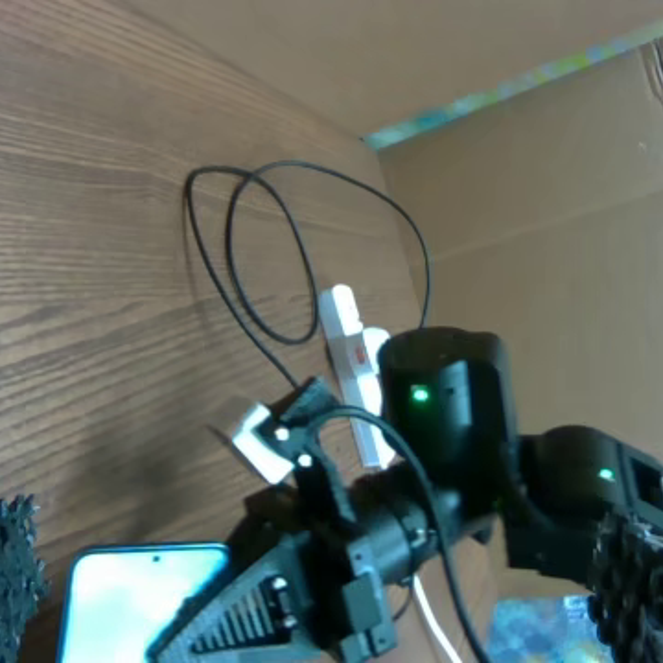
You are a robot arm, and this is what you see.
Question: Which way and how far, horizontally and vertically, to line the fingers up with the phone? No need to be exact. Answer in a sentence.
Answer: Translate 9 centimeters to the left and 15 centimeters down.

